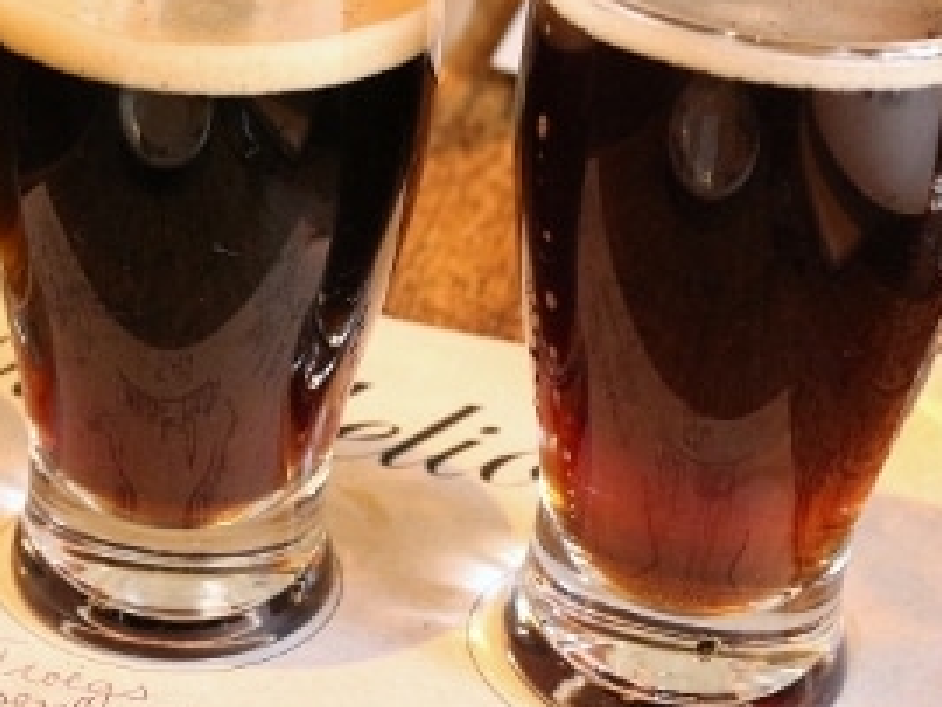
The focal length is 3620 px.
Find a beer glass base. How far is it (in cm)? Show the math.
Pixel: (674, 663)
Opposite edges: (502, 638), (842, 687)
Size in pixels = √((842 - 502)² + (687 - 638)²) = 344 px
True size ≈ 4.4 cm
Depth = focal length × true size / size in pixels = 3620 × 4.4 / 344 = 46.3 cm
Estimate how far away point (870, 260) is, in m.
0.44
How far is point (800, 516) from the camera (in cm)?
45.8
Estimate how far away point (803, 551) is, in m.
0.46
